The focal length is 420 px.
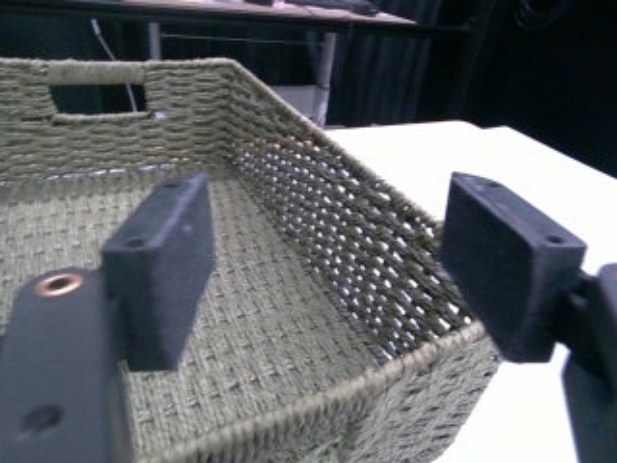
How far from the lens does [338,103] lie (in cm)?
207.5

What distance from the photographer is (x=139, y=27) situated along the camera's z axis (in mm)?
1471

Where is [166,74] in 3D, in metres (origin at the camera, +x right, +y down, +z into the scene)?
(-0.137, -0.152, 0.399)

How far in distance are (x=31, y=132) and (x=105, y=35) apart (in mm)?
1228

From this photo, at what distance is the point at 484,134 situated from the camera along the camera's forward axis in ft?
2.32

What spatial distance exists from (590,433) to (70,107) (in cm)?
164.0

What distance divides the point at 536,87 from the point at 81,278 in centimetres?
131.0

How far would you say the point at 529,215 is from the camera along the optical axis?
0.289 feet

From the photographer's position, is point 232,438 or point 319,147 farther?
point 319,147

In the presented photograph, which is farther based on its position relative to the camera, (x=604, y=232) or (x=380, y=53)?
(x=380, y=53)

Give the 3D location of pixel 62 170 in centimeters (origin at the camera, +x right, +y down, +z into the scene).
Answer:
(-23.8, -5.9, 40.0)

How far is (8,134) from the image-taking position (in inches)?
14.24

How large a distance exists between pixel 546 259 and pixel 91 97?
1.62 m

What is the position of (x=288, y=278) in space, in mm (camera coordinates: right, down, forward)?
(-16, 37, 332)

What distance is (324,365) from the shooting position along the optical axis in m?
0.27

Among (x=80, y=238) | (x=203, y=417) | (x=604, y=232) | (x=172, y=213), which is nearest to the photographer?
(x=172, y=213)

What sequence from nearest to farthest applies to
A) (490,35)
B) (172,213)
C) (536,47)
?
(172,213)
(536,47)
(490,35)

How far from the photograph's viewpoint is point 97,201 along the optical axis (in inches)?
15.12

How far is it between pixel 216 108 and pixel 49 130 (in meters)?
0.16

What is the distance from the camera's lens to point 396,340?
10.28 inches

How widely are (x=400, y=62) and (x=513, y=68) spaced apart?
0.96m

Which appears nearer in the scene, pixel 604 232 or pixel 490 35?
pixel 604 232

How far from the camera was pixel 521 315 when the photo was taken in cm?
8.3
